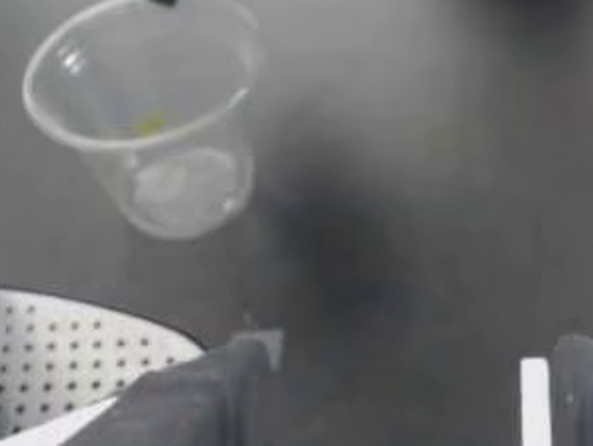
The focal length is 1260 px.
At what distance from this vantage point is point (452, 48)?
57.4cm

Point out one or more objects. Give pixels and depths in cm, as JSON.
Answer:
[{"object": "cup", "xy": [150, 107], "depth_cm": 55.3}]

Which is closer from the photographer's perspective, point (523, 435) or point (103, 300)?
point (523, 435)

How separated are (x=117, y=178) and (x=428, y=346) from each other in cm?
13.7

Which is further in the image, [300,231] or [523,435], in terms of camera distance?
[300,231]

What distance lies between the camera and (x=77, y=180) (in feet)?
1.84

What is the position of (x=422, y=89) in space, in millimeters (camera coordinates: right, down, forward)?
(56, -59, 560)

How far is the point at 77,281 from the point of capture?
52.3 cm

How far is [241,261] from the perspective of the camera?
0.51 metres

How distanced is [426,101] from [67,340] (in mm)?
191

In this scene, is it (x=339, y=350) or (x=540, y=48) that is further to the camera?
(x=540, y=48)

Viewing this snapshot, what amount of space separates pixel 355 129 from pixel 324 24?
7.4cm

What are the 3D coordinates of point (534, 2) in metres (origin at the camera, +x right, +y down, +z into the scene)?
(0.111, -0.103, 0.585)

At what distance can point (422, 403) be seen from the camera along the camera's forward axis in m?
0.45

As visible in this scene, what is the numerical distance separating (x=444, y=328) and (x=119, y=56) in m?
0.18

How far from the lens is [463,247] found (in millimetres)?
496

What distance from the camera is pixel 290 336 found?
0.48m

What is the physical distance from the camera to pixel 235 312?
0.50 meters
